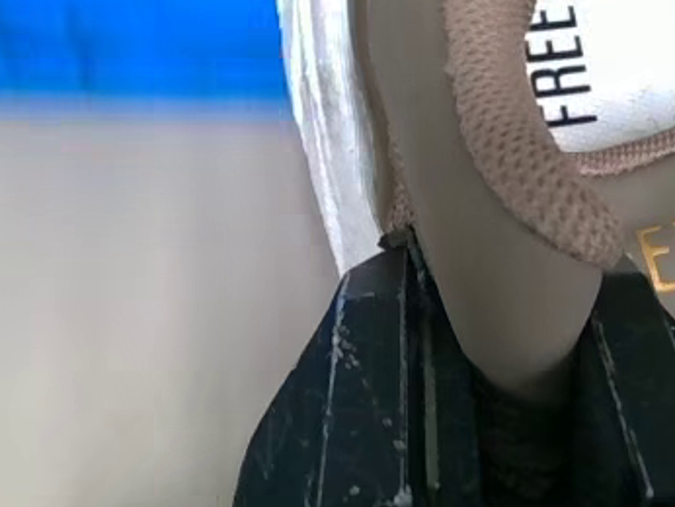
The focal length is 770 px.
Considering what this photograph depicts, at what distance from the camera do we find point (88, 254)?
284 mm

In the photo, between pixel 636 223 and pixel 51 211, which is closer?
pixel 636 223

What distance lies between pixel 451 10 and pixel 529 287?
0.081ft

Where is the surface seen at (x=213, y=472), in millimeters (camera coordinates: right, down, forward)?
(-38, 68, 247)

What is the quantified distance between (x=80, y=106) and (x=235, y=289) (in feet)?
0.344

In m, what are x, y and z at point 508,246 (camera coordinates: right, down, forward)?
(0.014, -0.001, 0.063)

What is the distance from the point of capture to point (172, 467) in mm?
248

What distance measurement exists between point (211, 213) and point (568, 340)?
0.242m

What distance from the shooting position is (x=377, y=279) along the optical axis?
0.232 feet

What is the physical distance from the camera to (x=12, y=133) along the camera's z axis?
12.11 inches

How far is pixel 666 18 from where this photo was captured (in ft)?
0.358

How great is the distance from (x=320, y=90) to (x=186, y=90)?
21.8cm

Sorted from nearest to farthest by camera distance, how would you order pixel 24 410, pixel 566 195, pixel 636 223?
pixel 566 195 < pixel 636 223 < pixel 24 410

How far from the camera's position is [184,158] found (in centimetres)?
30.9

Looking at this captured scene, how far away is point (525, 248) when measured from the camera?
0.063 m

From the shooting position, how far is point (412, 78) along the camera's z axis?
6.7 centimetres

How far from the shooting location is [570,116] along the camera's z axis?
0.105 meters

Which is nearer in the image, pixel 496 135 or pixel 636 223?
pixel 496 135

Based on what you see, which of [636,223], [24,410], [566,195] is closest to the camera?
[566,195]

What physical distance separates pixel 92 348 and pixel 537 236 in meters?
0.228

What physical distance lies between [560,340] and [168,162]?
0.854 feet

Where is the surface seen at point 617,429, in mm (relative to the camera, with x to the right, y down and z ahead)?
(22, 14, 59)

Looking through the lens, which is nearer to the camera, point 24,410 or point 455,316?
point 455,316
